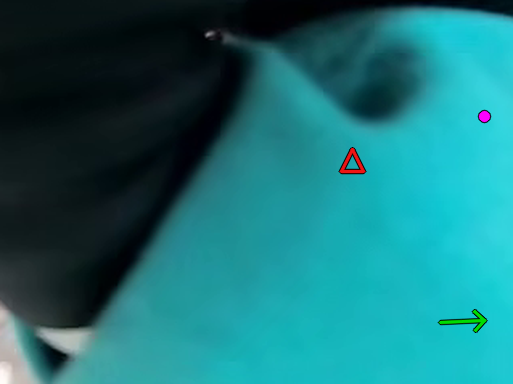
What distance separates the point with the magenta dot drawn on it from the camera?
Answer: about 71 mm
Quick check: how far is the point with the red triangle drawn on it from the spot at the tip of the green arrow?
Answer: about 27 mm
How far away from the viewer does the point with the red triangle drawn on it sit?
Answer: about 66 mm
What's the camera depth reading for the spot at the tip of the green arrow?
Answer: about 61 mm
